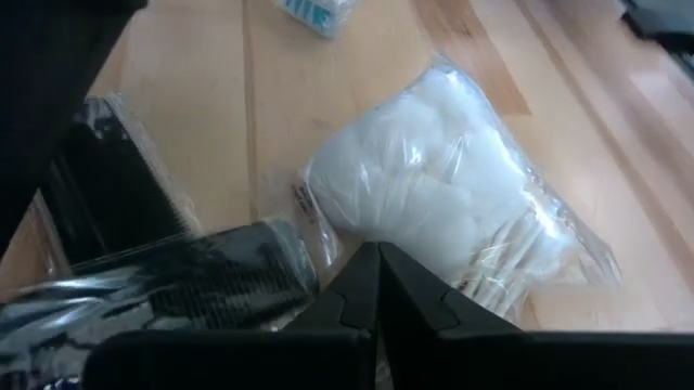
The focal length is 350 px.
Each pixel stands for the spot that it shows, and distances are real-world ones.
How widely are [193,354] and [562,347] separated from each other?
3.6 cm

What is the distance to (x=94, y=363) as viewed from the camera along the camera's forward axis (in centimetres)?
3.4

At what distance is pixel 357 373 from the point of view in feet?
0.115

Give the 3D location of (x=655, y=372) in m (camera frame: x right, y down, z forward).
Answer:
(0.031, 0.018, 0.035)

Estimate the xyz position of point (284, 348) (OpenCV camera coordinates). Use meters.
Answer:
(-0.006, 0.015, 0.034)

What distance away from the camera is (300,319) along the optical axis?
61mm

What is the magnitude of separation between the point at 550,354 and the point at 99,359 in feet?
0.146

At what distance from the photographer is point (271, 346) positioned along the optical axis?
0.034 m

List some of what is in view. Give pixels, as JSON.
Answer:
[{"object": "wrapped black comb", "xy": [185, 270]}, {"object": "swab bag", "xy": [435, 206]}]

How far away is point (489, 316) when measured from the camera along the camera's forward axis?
0.062 metres

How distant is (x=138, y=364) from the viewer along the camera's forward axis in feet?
0.113

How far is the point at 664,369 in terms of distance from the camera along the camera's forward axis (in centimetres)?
3.5

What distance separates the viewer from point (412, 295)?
0.234ft
